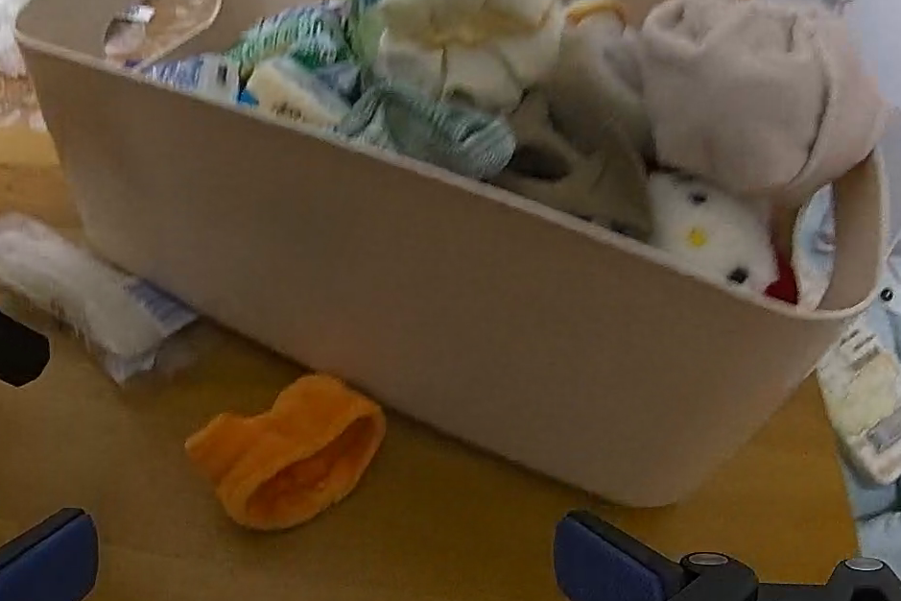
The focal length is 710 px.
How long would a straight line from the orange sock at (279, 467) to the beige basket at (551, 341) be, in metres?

roughly 0.088 m

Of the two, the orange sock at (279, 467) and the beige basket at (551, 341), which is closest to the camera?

the beige basket

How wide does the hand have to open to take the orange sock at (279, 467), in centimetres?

roughly 3.6 cm

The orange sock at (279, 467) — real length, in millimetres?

roughly 57 mm

